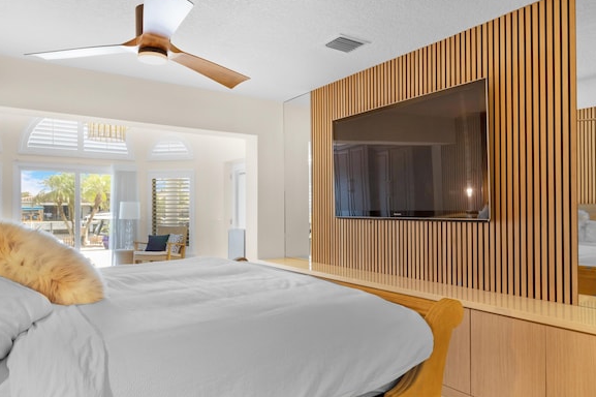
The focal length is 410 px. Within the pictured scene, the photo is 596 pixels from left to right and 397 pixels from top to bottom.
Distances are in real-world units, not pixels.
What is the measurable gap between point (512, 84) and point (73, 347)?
2.85 meters

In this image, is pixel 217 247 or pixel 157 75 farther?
pixel 217 247

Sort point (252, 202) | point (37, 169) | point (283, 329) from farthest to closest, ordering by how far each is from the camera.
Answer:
point (37, 169) → point (252, 202) → point (283, 329)

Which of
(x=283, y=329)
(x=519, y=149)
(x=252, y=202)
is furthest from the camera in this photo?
(x=252, y=202)

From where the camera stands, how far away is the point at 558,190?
249 cm

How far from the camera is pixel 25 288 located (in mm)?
1441

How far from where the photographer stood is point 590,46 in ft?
7.69

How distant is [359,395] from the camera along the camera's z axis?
1571 mm

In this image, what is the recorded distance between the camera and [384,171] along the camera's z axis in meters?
3.57

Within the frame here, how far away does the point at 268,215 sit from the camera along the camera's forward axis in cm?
492

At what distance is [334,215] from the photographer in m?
4.32

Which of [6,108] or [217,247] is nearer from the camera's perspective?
[6,108]

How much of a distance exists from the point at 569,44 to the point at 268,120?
3.20 meters

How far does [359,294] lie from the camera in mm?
1952

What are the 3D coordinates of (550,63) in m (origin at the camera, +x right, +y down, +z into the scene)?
(1.53, -0.82, 2.54)

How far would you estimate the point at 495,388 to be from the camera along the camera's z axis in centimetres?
241

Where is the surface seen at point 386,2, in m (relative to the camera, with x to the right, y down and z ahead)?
(0.55, -1.22, 2.61)

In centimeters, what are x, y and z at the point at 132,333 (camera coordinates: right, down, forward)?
(-52, 42, 128)

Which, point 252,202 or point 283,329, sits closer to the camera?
point 283,329

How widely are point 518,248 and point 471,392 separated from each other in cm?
95

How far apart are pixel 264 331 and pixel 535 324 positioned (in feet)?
5.33

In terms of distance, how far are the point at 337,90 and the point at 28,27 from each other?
107 inches

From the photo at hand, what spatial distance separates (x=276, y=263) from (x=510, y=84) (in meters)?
2.82
